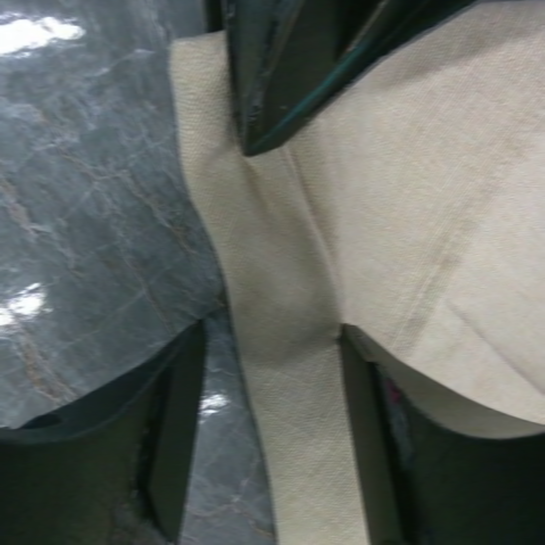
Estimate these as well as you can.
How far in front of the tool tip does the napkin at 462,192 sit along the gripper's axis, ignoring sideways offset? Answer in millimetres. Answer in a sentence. That'd be 60 mm.
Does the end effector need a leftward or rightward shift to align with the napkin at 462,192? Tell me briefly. My answer: right.
